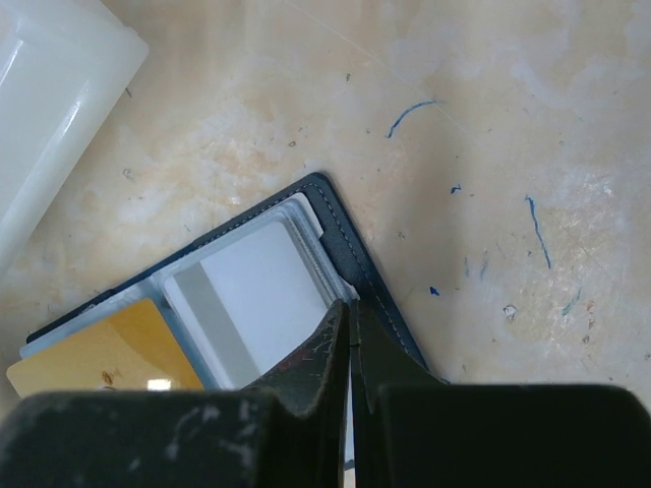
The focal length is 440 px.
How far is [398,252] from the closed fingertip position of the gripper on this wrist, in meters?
0.02

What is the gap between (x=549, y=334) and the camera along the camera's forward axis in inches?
5.49

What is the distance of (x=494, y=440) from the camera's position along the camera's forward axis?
30mm

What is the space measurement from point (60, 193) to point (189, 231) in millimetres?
60

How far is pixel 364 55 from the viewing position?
0.14 meters

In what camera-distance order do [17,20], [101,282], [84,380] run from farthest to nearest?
[101,282] → [84,380] → [17,20]

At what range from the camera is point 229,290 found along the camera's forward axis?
16.7 cm

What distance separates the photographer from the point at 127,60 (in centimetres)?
13.3

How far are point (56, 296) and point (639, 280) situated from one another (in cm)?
22.8

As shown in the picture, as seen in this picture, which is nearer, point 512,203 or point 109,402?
point 109,402

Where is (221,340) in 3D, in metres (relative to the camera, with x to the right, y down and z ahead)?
(-0.039, 0.037, 0.172)

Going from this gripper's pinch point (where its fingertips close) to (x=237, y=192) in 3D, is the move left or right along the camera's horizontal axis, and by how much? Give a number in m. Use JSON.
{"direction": "left", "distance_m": 0.041}

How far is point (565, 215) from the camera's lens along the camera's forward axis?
130 millimetres

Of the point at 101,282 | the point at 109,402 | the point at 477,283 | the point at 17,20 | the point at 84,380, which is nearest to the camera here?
the point at 109,402

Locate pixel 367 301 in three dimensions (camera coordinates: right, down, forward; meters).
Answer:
(0.015, 0.020, 0.153)

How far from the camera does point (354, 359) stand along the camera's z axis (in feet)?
0.31

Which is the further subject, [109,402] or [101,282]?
[101,282]

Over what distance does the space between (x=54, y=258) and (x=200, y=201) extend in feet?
0.26

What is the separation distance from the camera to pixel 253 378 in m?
0.17

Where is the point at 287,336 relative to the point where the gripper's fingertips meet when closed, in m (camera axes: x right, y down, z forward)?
(-0.023, 0.012, 0.015)

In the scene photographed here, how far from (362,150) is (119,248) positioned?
109 millimetres

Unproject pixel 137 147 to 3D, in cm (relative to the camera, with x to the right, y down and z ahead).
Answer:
(-7.0, -3.6, 17.1)

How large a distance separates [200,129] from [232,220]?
3.4cm

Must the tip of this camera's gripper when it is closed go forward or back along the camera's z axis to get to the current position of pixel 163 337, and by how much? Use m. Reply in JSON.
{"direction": "forward", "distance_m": 0.025}

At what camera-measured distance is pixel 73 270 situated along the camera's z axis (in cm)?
19.6

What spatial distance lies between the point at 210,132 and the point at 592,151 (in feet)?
0.41

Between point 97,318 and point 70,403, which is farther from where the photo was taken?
point 97,318
